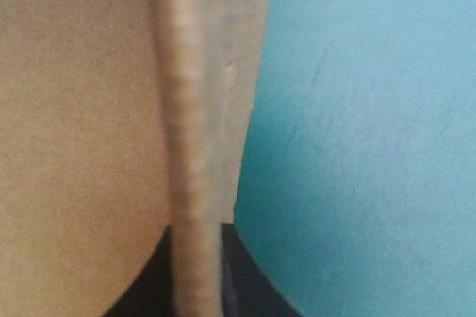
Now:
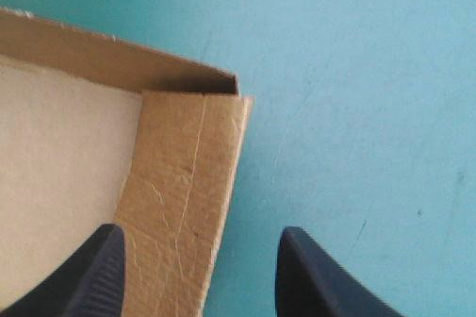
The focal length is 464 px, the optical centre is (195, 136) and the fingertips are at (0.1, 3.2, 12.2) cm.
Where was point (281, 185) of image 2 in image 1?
[408, 233]
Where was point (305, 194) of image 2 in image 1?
[439, 248]
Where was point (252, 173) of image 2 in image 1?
[372, 215]
